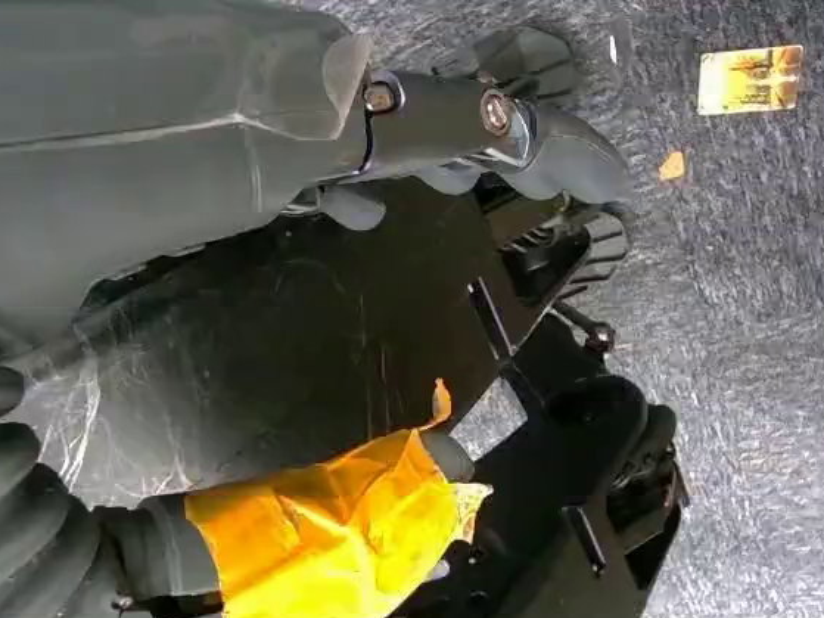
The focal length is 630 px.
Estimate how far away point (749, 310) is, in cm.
58.0
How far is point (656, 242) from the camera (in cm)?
56.9
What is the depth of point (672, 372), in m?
0.63
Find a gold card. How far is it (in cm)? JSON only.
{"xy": [749, 77], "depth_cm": 48.7}
